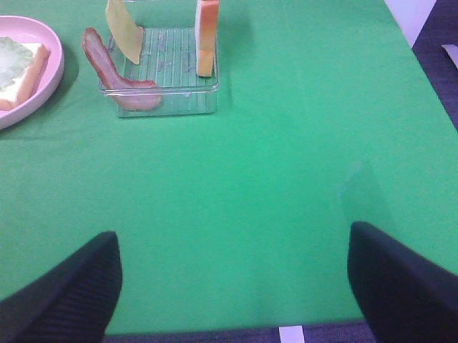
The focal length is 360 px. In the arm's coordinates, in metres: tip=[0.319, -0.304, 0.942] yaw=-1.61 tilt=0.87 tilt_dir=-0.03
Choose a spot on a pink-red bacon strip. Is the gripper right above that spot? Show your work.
Pink-red bacon strip: at (96, 51)
Going straight down, the gripper lands at: (225, 315)
Error right in the picture ~ -0.138 m
Error up in the picture ~ 0.260 m
Picture right, in the arm's axes = (cos(yaw), sin(yaw)) = (cos(-1.61), sin(-1.61)) = (-0.039, -0.999)
Picture up, in the arm's axes = (-sin(yaw), cos(yaw)) = (0.999, -0.039)
Move = error right * picture right + error up * picture up = -0.138 * (-0.039, -0.999) + 0.260 * (0.999, -0.039) = (0.265, 0.128) m
New position = tip + move = (0.319, -0.304) + (0.265, 0.128) = (0.584, -0.176) m
Length of the move = sqrt(0.265**2 + 0.128**2) = 0.294 m
Lined up (within 0.02 m)? 0.294 >= 0.02, so no
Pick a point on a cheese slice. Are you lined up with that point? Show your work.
Cheese slice: at (207, 10)
Going straight down, the gripper lands at: (225, 315)
Error right in the picture ~ -0.018 m
Error up in the picture ~ 0.296 m
Picture right, in the arm's axes = (cos(yaw), sin(yaw)) = (cos(-1.61), sin(-1.61)) = (-0.039, -0.999)
Picture up, in the arm's axes = (-sin(yaw), cos(yaw)) = (0.999, -0.039)
Move = error right * picture right + error up * picture up = -0.018 * (-0.039, -0.999) + 0.296 * (0.999, -0.039) = (0.296, 0.006) m
New position = tip + move = (0.319, -0.304) + (0.296, 0.006) = (0.615, -0.298) m
Length of the move = sqrt(0.296**2 + 0.006**2) = 0.296 m
Lined up (within 0.02 m)? 0.296 >= 0.02, so no
